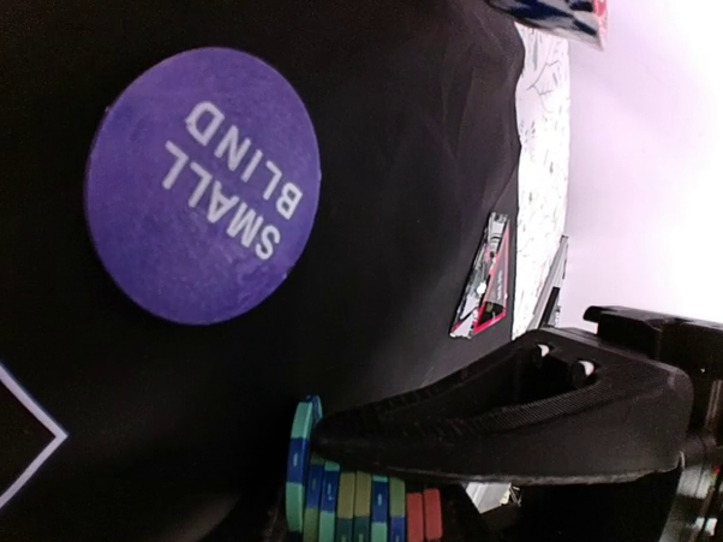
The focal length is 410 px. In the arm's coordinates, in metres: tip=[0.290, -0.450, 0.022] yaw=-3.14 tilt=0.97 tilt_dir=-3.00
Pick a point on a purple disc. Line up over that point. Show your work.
Purple disc: pixel (204, 172)
Going straight down, the gripper lands at: (301, 456)
Offset right in the image ≈ -0.022 m
Offset up in the image ≈ 0.077 m
Image right, in the arm's axes = (cos(yaw), sin(yaw)) = (cos(-3.14), sin(-3.14)) = (-1.000, -0.002)
Image up, in the arm's axes = (-sin(yaw), cos(yaw)) = (0.002, -1.000)
Move = offset right × image right + offset up × image up = -0.022 × (-1.000, -0.002) + 0.077 × (0.002, -1.000) = (0.022, -0.077) m
Goal = tip + move = (0.290, -0.450) + (0.022, -0.077) = (0.312, -0.527) m
Length of the move = √(0.022² + (-0.077)²) = 0.080 m
Lined up to begin with (within 0.02 m)? 0.080 ≥ 0.02, so no
